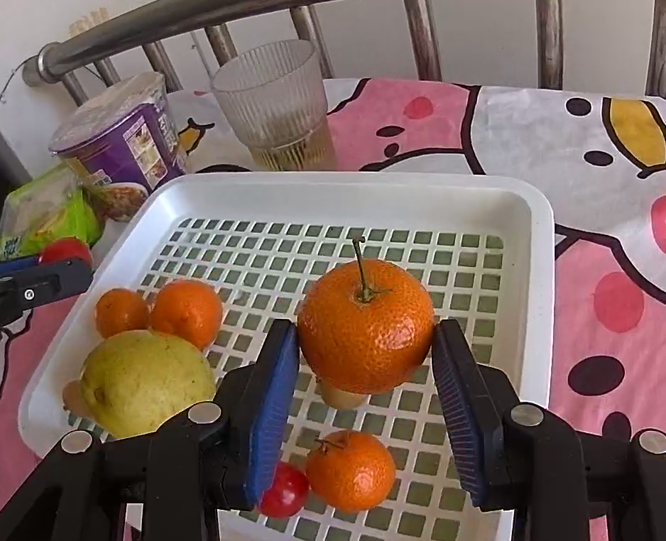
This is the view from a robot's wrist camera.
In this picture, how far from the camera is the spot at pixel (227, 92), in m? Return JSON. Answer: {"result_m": 0.285}
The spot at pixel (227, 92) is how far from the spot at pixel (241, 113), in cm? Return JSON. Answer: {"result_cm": 2.5}
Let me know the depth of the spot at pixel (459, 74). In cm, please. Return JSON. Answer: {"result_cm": 144.9}
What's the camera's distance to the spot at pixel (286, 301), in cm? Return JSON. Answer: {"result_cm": 27.8}
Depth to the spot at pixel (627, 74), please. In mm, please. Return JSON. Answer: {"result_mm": 1147}
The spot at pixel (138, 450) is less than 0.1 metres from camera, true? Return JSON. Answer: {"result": true}
